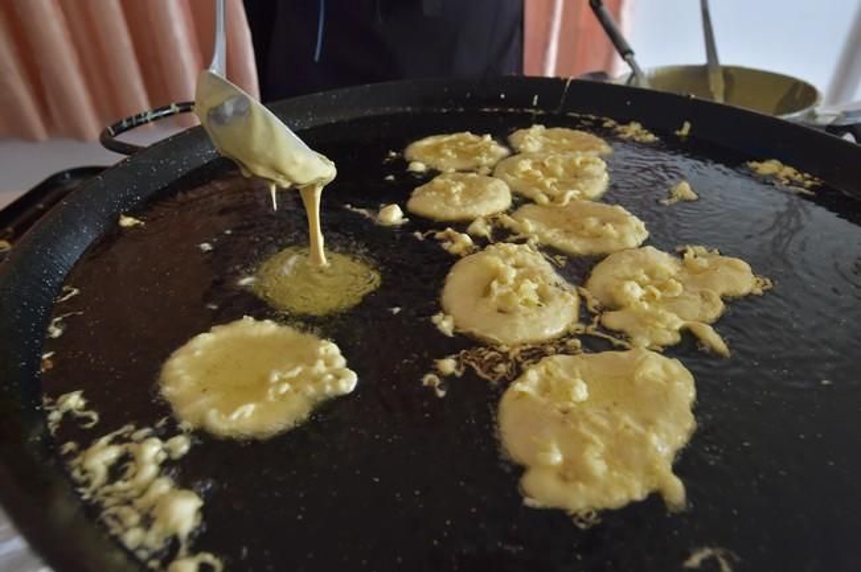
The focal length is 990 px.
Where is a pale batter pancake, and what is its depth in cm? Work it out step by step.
Position in the image: (253, 378)
Opposite edges: (160, 386), (352, 371)
Apparent span = sqrt((352 - 160)^2 + (386 - 371)^2) = 193 px
Real span: about 9.9 cm
Distance = focal length * real span / apparent span = 990 * 9.9 / 193 = 50.8 cm
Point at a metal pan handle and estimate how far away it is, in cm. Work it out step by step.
Position in the image: (136, 123)
Opposite edges: (102, 145), (193, 102)
Apparent span = sqrt((193 - 102)^2 + (145 - 102)^2) = 101 px
Real span: about 6.8 cm
Distance = focal length * real span / apparent span = 990 * 6.8 / 101 = 66.7 cm
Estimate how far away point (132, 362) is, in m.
0.526
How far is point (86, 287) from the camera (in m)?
0.578
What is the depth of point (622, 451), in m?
0.469
